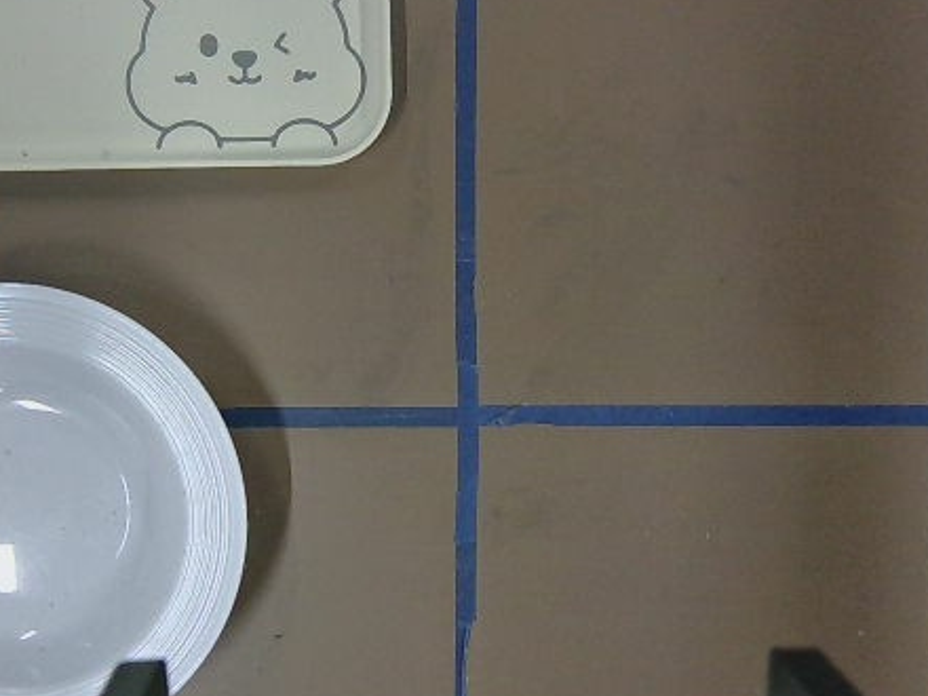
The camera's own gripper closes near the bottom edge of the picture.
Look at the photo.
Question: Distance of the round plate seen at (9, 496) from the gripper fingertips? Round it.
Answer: 38 centimeters

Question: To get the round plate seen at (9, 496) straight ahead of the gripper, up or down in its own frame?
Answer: down

